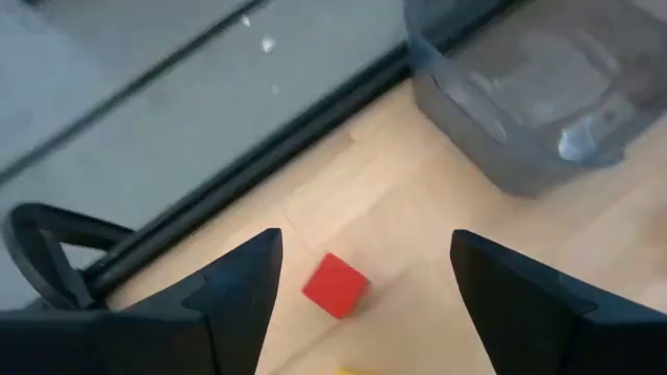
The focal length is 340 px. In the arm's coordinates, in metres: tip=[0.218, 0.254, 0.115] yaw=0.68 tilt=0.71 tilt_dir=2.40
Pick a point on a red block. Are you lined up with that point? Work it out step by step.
Red block: pixel (337, 285)
Going straight down, the gripper lands at: (375, 282)
Error right in the picture ≈ -0.022 m
Error up in the picture ≈ -0.004 m
Picture right, in the arm's axes = (cos(yaw), sin(yaw)) = (cos(0.68), sin(0.68)) = (0.778, 0.629)
Picture up, in the arm's axes = (-sin(yaw), cos(yaw)) = (-0.629, 0.778)
Move = error right · picture right + error up · picture up = -0.022 · (0.778, 0.629) + (-0.004) · (-0.629, 0.778) = (-0.015, -0.017) m
Target = tip + move = (0.218, 0.254) + (-0.015, -0.017) = (0.203, 0.237) m
Distance to move = √((-0.015)² + (-0.017)²) = 0.023 m
Lined up (within 0.02 m)? 0.023 ≥ 0.02, so no
